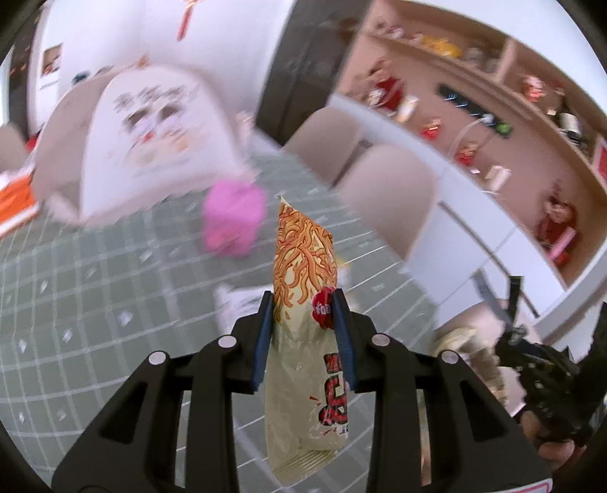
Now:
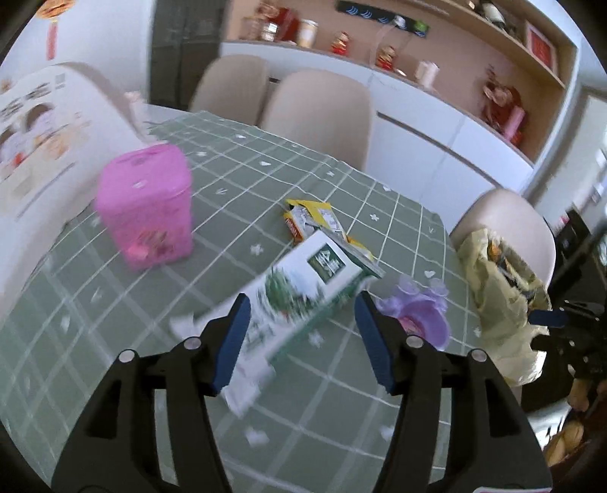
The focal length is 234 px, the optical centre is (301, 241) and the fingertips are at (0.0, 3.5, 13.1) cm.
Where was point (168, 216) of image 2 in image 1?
[243, 232]
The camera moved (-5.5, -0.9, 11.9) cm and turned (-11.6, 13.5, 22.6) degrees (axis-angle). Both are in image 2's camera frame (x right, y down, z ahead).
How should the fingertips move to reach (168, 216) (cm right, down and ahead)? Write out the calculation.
Match in image 1: (243, 232)
Lens distortion: too large to triangulate
Depth by eye ≈ 16.0 cm
Right of the camera ≈ -10.3 cm
Down from the camera ≈ -2.0 cm
Offset = (right, down, depth) - fingertips = (-10.3, -2.0, 16.0) - (0.0, 3.5, 13.1) = (-10.3, -5.5, 2.9) cm
Between the fingers? no
